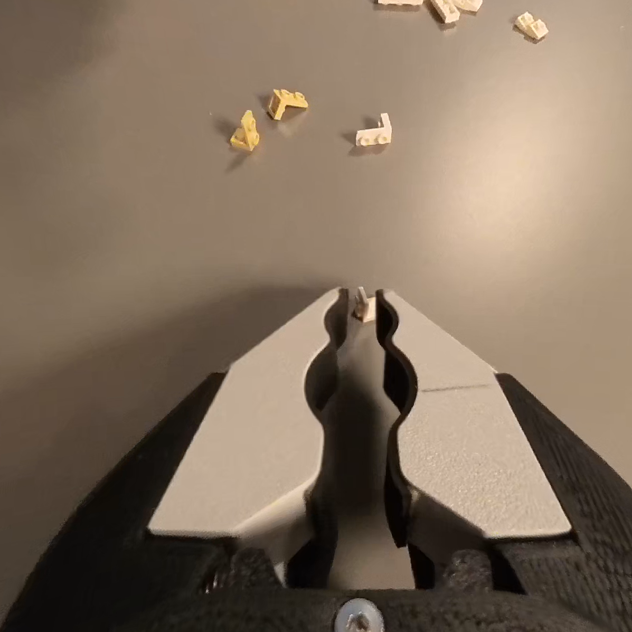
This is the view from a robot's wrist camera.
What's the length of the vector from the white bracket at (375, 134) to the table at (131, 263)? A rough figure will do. 118 millimetres
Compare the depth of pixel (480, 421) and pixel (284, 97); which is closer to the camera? Pixel (480, 421)
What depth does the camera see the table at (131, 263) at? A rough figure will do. 180 millimetres
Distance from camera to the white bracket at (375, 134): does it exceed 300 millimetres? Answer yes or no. No
